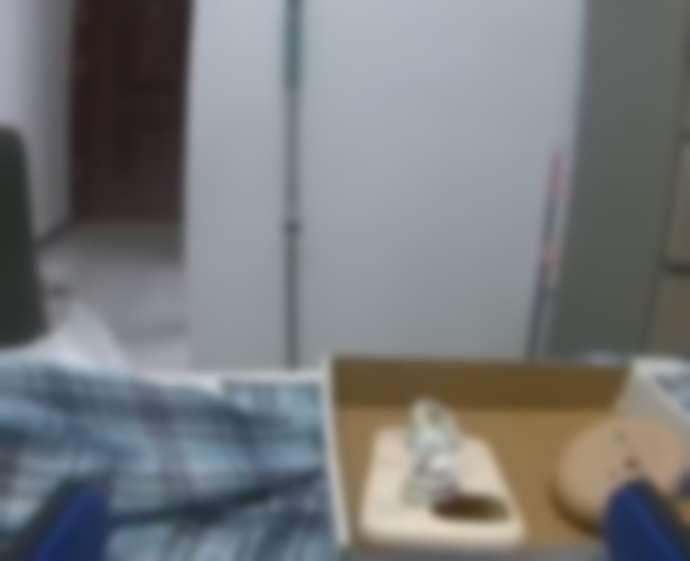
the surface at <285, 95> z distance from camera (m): 1.3
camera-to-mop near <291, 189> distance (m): 1.4
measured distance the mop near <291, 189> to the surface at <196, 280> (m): 0.3
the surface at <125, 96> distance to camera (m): 3.7
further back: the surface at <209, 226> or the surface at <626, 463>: surface at <209, 226>
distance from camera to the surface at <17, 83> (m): 2.8
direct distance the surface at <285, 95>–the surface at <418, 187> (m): 0.4
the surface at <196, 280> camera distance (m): 1.4
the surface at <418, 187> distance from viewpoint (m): 1.4
